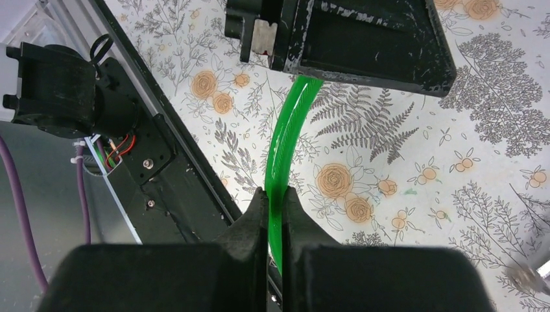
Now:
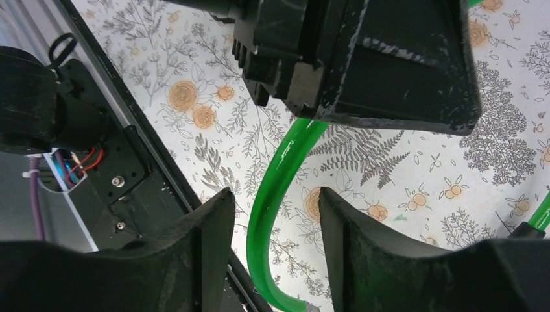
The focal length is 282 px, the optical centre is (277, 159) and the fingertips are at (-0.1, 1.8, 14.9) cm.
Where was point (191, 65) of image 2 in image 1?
[210, 56]
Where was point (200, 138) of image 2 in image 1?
[220, 122]
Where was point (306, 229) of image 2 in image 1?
[318, 204]
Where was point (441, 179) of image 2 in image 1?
[451, 153]
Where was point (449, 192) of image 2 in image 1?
[459, 165]
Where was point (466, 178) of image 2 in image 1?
[478, 151]
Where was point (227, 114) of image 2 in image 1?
[243, 99]
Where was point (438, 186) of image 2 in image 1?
[448, 159]
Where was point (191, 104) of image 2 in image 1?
[211, 91]
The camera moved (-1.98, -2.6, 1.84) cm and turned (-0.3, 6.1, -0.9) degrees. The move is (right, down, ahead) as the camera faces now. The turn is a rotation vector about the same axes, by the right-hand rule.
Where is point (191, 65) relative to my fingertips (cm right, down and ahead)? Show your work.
Same point in image 1: (210, 56)
Lens distortion: small
With the camera's turn undone = (210, 56) rotated by (0.3, -6.1, 0.9) degrees = (179, 50)
Disparity in y = 50 - 65 = -15 px
Pixels from centre = 50 - 159 = -109 px
Depth = (focal length * move down - pixels from centre * move ahead) / disparity = (282 * (-2.6) - (-109) * 1.84) / (-15) = (-733.2 - (-200.56)) / (-15) = -532.64 / (-15) = 35.5 cm
Right of the camera ≈ -11.0 cm
Down from the camera ≈ -11.9 cm
From the fingertips = (right, down, depth) - fingertips = (-11.0, -11.9, 35.5) - (-0.1, 1.8, 14.9) = (-10.9, -13.7, 20.6) cm
Would the fingertips close on that exact spot? no
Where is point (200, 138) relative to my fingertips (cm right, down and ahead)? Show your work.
Same point in image 1: (220, 122)
Lens distortion: small
With the camera's turn undone = (220, 122) rotated by (0.3, -6.1, 0.9) degrees = (189, 118)
Disparity in y = 118 - 138 = -20 px
Pixels from centre = 118 - 159 = -41 px
Depth = (focal length * move down - pixels from centre * move ahead) / disparity = (282 * (-2.6) - (-41) * 1.84) / (-20) = (-733.2 - (-75.44)) / (-20) = -657.76 / (-20) = 32.9 cm
Right of the camera = (x - centre x) * depth / focal length = (200 - 277) * 32.9 / 282 = -9.0 cm
Down from the camera = (y - centre y) * depth / focal length = (138 - 159) * 32.9 / 282 = -2.4 cm
From the fingertips = (right, down, depth) - fingertips = (-9.0, -2.4, 32.9) - (-0.1, 1.8, 14.9) = (-8.9, -4.2, 18.0) cm
Would the fingertips close on that exact spot? no
